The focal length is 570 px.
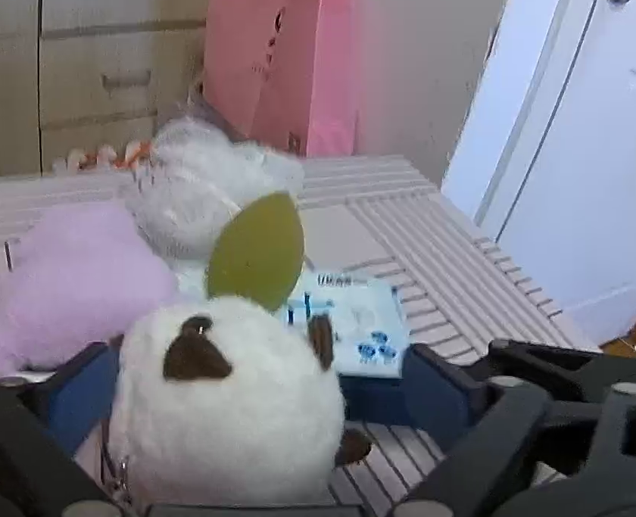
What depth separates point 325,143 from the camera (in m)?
0.740

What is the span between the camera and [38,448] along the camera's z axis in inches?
2.91

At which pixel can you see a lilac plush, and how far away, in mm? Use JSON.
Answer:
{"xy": [80, 291], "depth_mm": 206}

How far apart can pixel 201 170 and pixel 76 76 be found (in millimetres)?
846

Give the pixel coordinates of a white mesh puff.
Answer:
(201, 185)

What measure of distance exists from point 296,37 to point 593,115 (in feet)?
1.377

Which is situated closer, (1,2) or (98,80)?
(1,2)

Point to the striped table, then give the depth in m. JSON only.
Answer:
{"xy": [436, 238], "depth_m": 0.372}

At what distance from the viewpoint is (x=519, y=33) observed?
547mm

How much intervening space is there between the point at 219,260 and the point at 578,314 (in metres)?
1.072

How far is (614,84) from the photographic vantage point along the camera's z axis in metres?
0.678

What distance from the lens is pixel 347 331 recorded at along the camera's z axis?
0.252 m

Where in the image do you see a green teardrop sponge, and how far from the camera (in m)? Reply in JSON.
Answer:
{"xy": [258, 256], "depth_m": 0.239}

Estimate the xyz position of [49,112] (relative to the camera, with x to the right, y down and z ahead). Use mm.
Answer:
(-503, -273, 956)

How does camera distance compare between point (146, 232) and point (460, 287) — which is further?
point (460, 287)

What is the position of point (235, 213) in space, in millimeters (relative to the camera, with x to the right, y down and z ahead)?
(-37, -20, 252)

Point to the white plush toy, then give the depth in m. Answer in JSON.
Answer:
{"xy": [232, 412], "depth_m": 0.150}

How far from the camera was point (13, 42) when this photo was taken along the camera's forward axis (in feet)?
2.699

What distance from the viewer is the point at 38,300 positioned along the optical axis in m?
0.198

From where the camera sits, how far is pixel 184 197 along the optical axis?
251 millimetres

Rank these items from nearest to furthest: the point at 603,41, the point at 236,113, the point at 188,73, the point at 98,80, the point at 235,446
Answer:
the point at 235,446
the point at 603,41
the point at 236,113
the point at 98,80
the point at 188,73

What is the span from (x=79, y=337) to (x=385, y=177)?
27.6 cm
